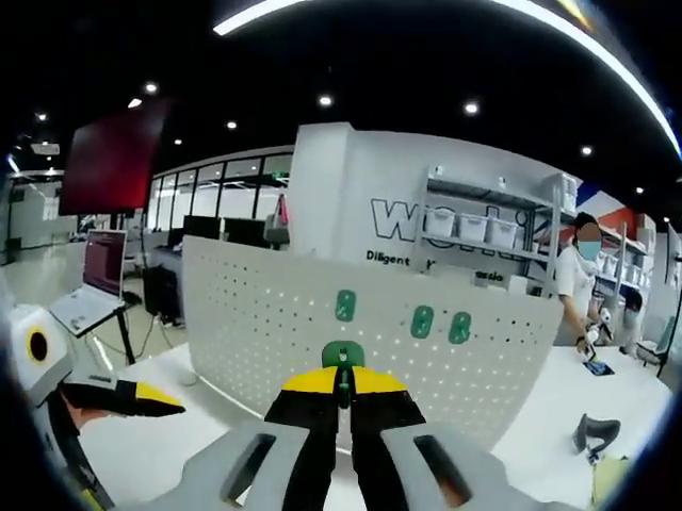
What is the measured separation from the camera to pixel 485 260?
230.7cm

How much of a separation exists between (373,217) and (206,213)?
3668 millimetres

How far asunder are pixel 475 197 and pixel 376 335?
2.527 metres

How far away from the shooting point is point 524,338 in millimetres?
224

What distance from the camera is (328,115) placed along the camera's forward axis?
2.692m

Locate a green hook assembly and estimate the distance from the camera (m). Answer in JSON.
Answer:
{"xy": [343, 355], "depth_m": 0.122}

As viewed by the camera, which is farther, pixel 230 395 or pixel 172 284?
pixel 172 284

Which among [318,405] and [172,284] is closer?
[318,405]

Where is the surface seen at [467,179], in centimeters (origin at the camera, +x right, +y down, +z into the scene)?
(148.9, -102.6, 231.2)

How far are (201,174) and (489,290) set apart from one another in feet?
18.340

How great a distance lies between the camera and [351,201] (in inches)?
109.17

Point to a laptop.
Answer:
(96, 280)

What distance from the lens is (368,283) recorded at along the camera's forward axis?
28.8 centimetres

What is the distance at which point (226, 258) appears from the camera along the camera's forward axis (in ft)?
1.193

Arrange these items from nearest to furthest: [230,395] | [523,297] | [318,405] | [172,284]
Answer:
[318,405] → [523,297] → [230,395] → [172,284]

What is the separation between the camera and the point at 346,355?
122mm

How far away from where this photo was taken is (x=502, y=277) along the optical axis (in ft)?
7.339

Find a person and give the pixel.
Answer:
(580, 281)

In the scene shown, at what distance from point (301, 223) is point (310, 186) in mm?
465

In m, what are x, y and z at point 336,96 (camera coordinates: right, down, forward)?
(-0.115, -2.273, 2.440)
